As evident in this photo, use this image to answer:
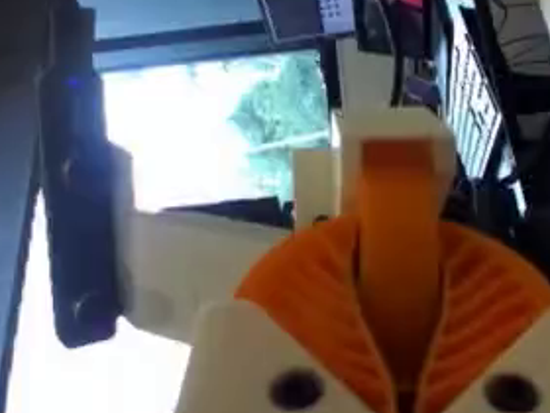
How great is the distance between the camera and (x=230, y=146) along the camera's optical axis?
5.927 feet

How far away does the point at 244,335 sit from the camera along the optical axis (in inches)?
4.96

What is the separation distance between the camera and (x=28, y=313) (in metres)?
1.486

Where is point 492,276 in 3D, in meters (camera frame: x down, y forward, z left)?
(0.014, 0.140, -0.043)

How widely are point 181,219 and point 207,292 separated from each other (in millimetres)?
33

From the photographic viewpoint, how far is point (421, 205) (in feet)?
0.467

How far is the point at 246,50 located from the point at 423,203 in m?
1.537

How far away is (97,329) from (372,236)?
215mm

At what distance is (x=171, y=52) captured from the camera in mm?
1674

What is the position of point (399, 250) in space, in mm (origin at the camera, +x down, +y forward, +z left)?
(9, 139, -25)

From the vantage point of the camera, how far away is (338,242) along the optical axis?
0.147m

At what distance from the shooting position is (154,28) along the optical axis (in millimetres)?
1658

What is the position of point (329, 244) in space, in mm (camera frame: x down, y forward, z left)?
(8, 147, -11)

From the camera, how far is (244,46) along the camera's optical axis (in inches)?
64.11

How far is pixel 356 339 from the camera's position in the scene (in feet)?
0.401
